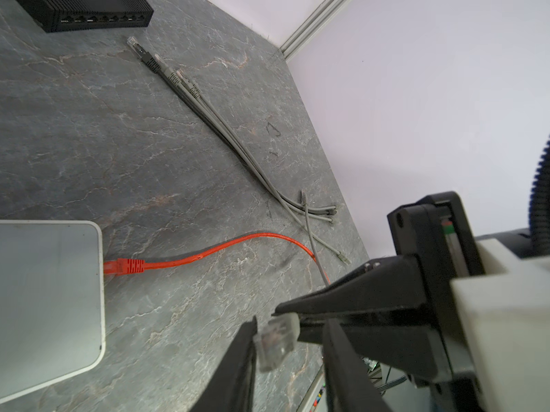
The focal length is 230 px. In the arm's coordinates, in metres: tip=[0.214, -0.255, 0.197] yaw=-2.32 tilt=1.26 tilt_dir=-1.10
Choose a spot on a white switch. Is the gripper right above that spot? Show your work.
White switch: pixel (30, 309)
Spot straight below the gripper: (283, 336)
Error right in the picture: about -0.070 m
Error up in the picture: about 0.025 m
Picture right, in the arm's axes = (cos(yaw), sin(yaw)) = (cos(-2.32), sin(-2.32)) = (-0.681, -0.732)
Picture up, in the arm's axes = (-sin(yaw), cos(yaw)) = (0.732, -0.681)
Move = error right * picture right + error up * picture up = -0.070 * (-0.681, -0.732) + 0.025 * (0.732, -0.681) = (0.066, 0.034) m
Goal = tip + move = (0.214, -0.255) + (0.066, 0.034) = (0.280, -0.221) m
Distance to move = sqrt(0.066^2 + 0.034^2) = 0.074 m
Lined up (within 0.02 m)? 0.074 >= 0.02, so no
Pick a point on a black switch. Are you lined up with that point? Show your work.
Black switch: pixel (83, 14)
Spot straight below the gripper: (283, 336)
Error right in the picture: about -0.159 m
Error up in the picture: about 0.289 m
Picture right, in the arm's axes = (cos(yaw), sin(yaw)) = (cos(-2.32), sin(-2.32)) = (-0.681, -0.732)
Picture up, in the arm's axes = (-sin(yaw), cos(yaw)) = (0.732, -0.681)
Move = error right * picture right + error up * picture up = -0.159 * (-0.681, -0.732) + 0.289 * (0.732, -0.681) = (0.320, -0.080) m
Goal = tip + move = (0.214, -0.255) + (0.320, -0.080) = (0.534, -0.335) m
Distance to move = sqrt(0.320^2 + (-0.080)^2) = 0.330 m
Lined up (within 0.02 m)? 0.330 >= 0.02, so no
